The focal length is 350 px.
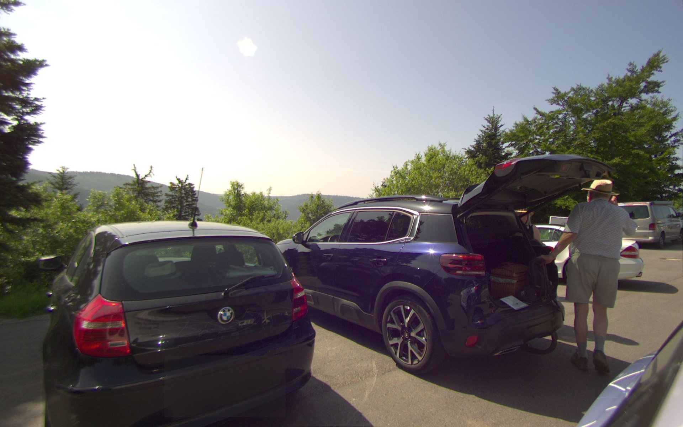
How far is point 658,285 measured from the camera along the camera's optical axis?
725 centimetres

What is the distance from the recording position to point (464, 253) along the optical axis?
424cm

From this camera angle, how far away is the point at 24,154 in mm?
8287

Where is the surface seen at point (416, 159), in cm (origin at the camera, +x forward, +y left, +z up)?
(2080, -465, 280)

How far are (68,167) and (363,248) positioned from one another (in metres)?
24.0

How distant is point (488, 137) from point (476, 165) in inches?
84.2

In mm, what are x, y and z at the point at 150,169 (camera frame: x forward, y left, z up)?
(56560, 29841, 6109)

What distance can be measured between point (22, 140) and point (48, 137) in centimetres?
58

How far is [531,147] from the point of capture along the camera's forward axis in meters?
21.0

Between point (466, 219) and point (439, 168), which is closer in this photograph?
point (466, 219)

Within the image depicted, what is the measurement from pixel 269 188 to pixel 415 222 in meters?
17.2

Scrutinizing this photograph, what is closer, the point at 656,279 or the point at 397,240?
the point at 397,240

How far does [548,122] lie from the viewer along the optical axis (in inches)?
868

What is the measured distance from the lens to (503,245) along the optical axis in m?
4.09

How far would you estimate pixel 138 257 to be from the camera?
2778mm

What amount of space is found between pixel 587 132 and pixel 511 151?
4883 millimetres

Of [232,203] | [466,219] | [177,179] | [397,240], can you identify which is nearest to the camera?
[466,219]

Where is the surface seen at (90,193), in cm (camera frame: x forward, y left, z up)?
(1667, 1162, 73)

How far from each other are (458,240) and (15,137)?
33.8ft

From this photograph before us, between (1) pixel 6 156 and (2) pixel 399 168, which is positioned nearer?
(1) pixel 6 156

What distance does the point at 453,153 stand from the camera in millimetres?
22759

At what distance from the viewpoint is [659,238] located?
48.3ft

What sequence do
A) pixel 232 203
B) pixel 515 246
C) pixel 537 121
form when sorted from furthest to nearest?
pixel 537 121, pixel 232 203, pixel 515 246
